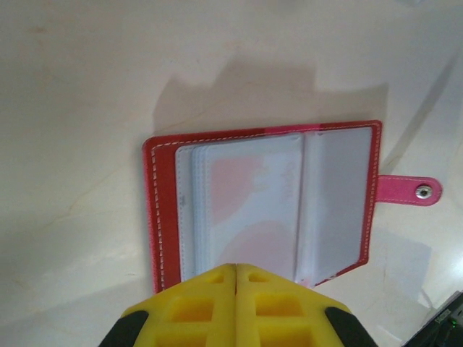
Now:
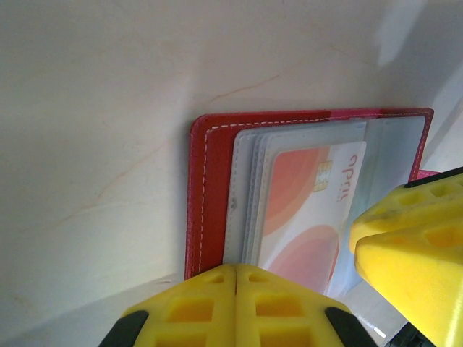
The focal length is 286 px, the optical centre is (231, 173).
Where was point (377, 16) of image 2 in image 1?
[295, 53]
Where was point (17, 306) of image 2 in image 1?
[17, 288]
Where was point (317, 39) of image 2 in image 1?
[237, 79]
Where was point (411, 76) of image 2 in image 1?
[349, 93]
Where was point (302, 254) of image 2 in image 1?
[253, 251]
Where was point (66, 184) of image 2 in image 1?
[46, 201]
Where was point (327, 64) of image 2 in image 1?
[252, 96]
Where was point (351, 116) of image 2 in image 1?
[285, 134]
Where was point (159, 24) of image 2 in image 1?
[102, 90]
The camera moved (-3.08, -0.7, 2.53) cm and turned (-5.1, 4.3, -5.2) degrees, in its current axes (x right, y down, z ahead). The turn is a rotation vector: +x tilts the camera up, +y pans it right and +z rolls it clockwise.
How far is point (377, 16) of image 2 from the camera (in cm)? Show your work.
In image 1: (295, 53)
Lens distortion: small
Without the rotation = (295, 53) rotated by (5.1, -4.3, 5.2) degrees = (287, 30)
Disparity in x = 287 − 377 = -90 px
Pixels from centre = 287 − 231 = 56 px
Depth = (focal length × move right − pixels from centre × move ahead) / disparity = (286 × (-3.08) − 56 × 2.53) / (-90) = (-880.88 − 141.68) / (-90) = -1022.56 / (-90) = 11.4 cm
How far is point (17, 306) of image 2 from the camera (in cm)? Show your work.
In image 1: (17, 288)
Lens distortion: small
Without the rotation = (17, 288) rotated by (5.1, -4.3, 5.2) degrees = (-20, 244)
Disparity in y = 244 − 306 = -62 px
Pixels from centre = 244 − 173 = 71 px
Depth = (focal length × move down − pixels from centre × move ahead) / disparity = (286 × (-0.7) − 71 × 2.53) / (-62) = (-200.2 − 179.63) / (-62) = -379.83 / (-62) = 6.1 cm
